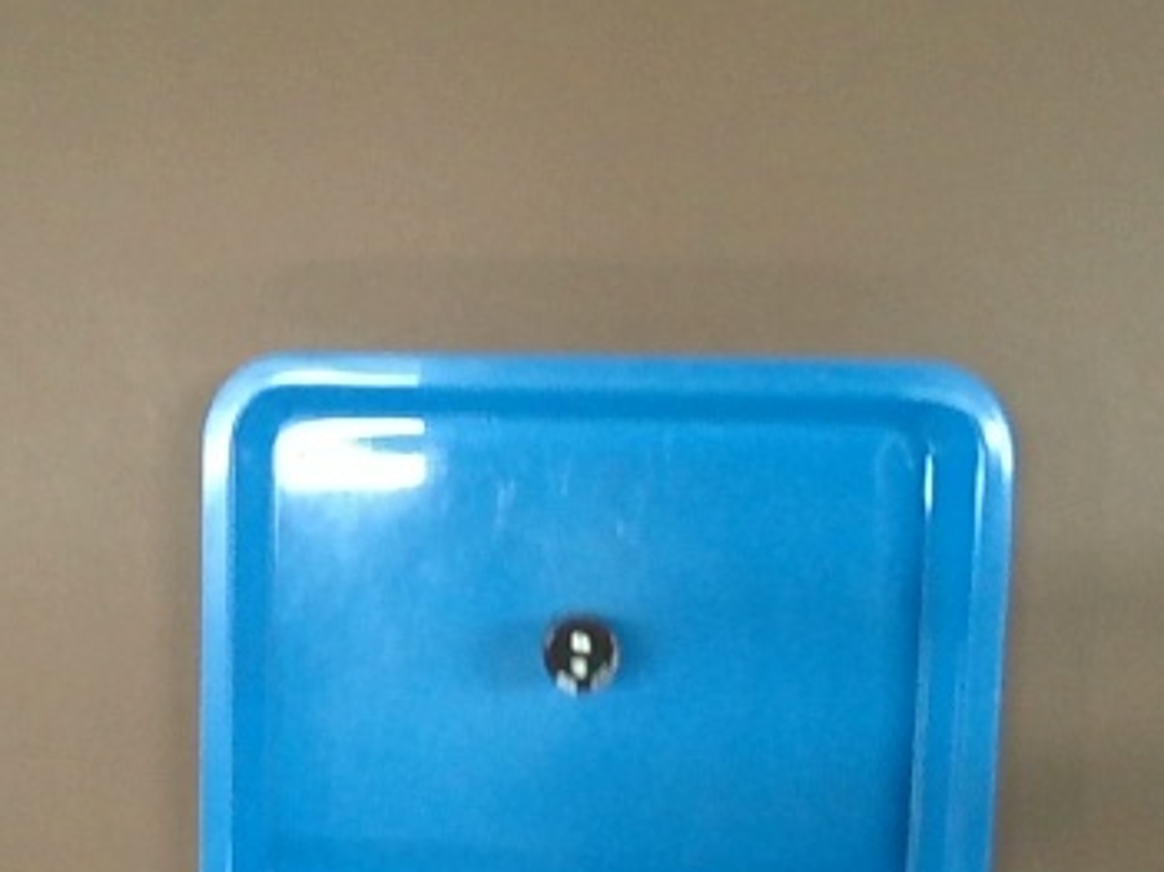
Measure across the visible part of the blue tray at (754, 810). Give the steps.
Physical size ≈ 33.7 cm
Edges: (204, 668), (1000, 680)
Size in the image = √((1000 - 204)² + (680 - 668)²) = 796 px
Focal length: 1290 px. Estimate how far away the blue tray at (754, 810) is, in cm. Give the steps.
Distance = focal length × physical size / size in the image = 1290 × 33.7 / 796 = 54.6 cm
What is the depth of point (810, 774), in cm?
56.7
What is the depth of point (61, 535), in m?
0.585
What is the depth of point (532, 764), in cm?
57.7
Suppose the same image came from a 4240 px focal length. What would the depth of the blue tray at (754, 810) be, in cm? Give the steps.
Distance = focal length × physical size / size in the image = 4240 × 33.7 / 796 = 179.5 cm
